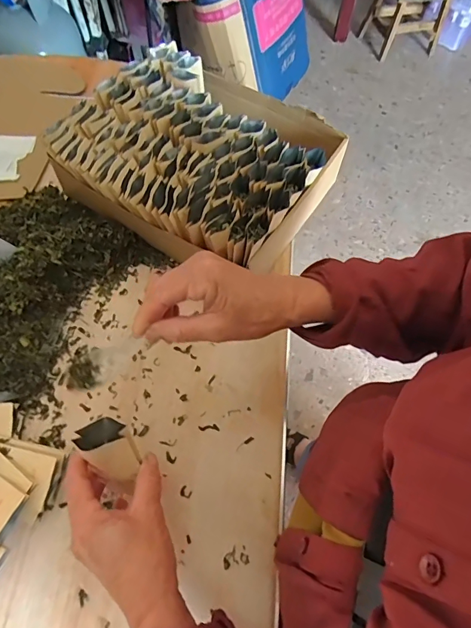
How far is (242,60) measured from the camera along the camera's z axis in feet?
3.83

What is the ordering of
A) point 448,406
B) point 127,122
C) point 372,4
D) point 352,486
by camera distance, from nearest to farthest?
point 448,406
point 352,486
point 127,122
point 372,4

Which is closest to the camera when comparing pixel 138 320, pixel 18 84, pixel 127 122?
pixel 138 320

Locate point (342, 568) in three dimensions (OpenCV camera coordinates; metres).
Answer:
(0.069, 0.165, 0.267)

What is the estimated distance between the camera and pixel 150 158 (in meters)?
0.52

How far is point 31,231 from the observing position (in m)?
0.56

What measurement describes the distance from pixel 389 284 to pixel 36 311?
0.40m

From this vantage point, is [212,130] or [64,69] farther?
[64,69]

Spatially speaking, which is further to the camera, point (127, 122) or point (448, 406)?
point (127, 122)

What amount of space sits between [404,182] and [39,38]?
1.37m

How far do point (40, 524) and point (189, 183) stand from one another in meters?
0.40

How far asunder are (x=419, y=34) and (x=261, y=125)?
2.06 metres

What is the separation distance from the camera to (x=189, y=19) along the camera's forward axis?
3.728 ft

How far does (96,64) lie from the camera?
760 millimetres

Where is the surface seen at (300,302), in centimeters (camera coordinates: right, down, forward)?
(5.2, -0.9, 32.3)

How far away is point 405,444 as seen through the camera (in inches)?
9.00

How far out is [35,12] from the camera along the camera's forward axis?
1204mm

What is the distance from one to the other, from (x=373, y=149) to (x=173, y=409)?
5.432 feet

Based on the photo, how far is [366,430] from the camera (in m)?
0.31

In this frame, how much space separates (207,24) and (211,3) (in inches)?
2.93

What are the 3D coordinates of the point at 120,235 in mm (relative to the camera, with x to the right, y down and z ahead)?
(-155, -105, 553)

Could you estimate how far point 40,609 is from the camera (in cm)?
38.3

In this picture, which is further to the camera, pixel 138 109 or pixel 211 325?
pixel 138 109
